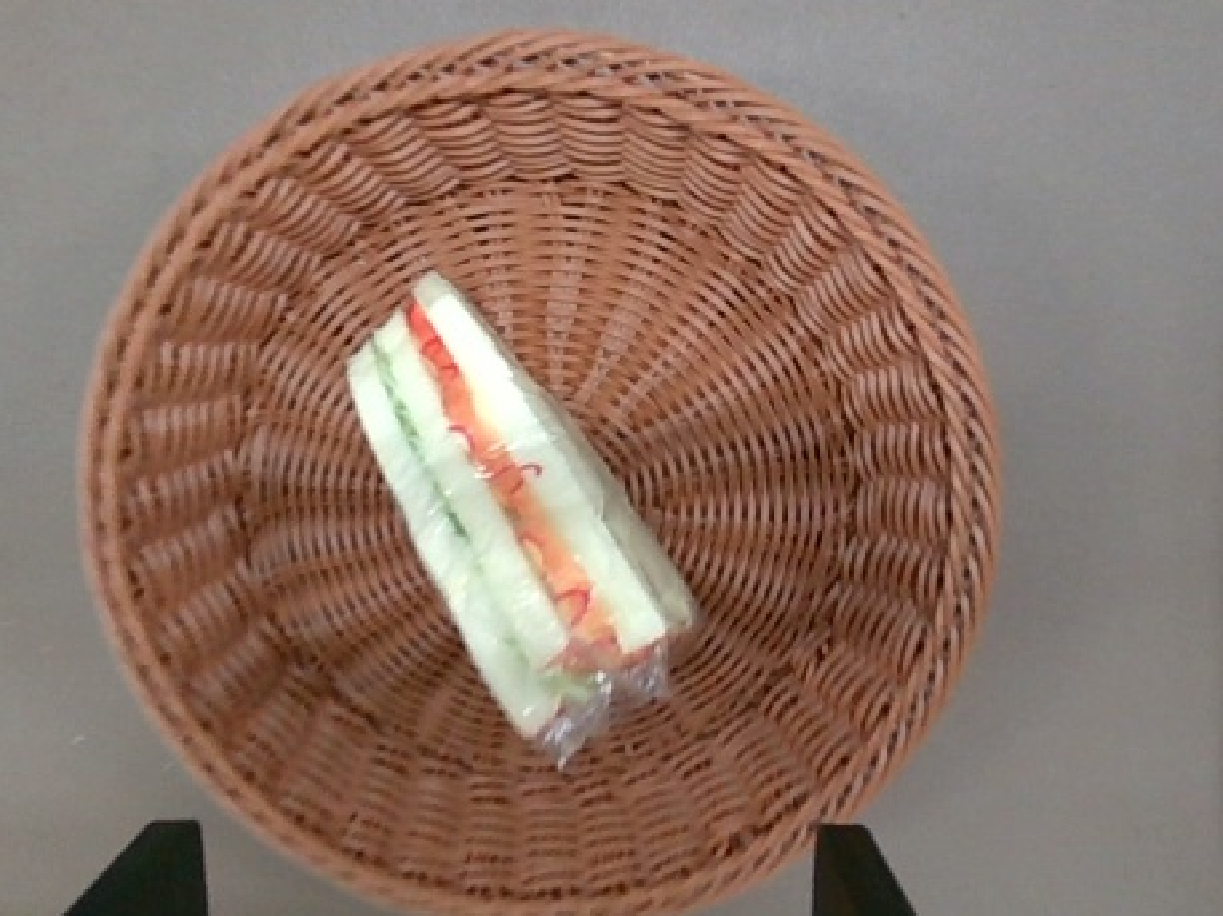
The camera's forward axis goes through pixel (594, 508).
Operator: Hey, could you tell me where the sandwich sits relative to the gripper camera? Give me x, y, z in mm, with the axes defined as x right, y down, z forward.
Robot: (-23, 1, 283)
